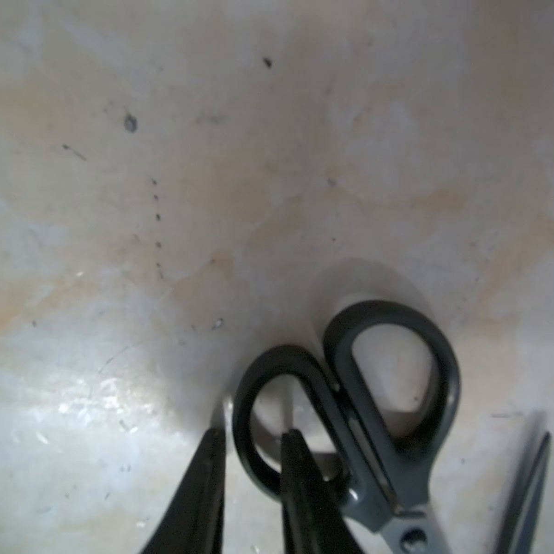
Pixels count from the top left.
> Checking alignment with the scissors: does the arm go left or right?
Right.
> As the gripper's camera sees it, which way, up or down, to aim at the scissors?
Down.
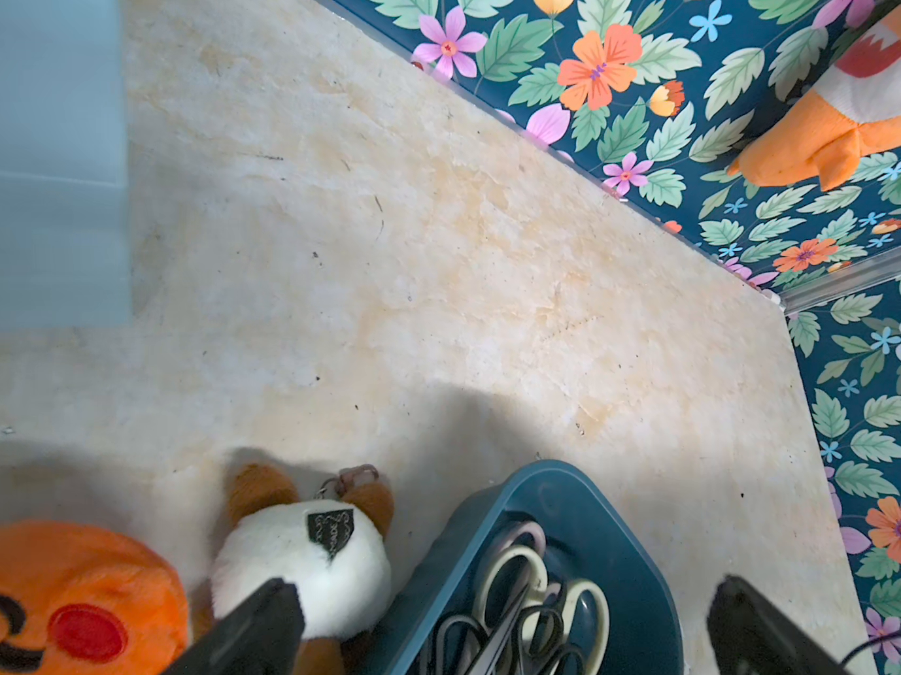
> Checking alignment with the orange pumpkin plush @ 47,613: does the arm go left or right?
Left.
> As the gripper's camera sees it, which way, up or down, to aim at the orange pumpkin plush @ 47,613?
Down.
